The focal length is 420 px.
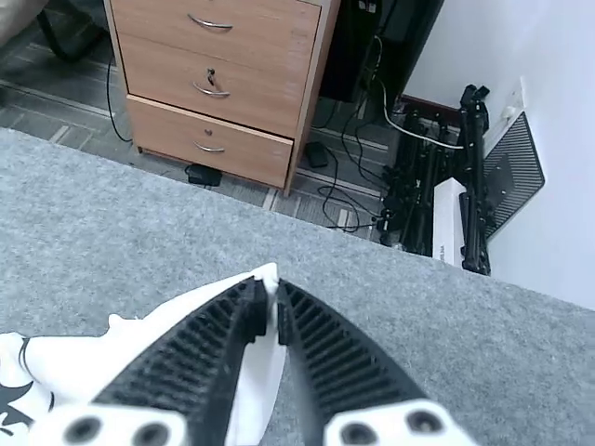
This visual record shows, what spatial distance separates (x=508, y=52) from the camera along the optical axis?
1171 millimetres

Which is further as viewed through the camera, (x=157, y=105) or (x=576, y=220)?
(x=157, y=105)

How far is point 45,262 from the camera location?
1.080 feet

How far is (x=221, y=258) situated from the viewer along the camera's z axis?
1.140 ft

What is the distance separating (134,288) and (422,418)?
0.946 ft

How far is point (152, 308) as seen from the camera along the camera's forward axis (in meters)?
0.32

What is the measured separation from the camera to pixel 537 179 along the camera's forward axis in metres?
0.85

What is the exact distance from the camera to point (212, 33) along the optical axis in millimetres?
835

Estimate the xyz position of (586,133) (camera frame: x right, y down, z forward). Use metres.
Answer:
(0.525, -0.151, 0.756)

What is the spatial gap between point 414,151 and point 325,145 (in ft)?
0.85

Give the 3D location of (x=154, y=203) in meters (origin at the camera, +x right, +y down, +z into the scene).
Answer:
(-0.120, -0.012, 0.370)

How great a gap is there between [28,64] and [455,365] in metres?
1.51

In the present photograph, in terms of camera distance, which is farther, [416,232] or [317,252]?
[416,232]

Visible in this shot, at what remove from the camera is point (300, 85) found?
887 millimetres

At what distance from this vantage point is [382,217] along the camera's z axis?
1105 millimetres

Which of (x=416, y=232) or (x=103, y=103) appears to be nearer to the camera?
(x=416, y=232)

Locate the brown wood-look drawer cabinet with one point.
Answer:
(224, 84)

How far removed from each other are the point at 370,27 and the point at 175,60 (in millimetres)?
527
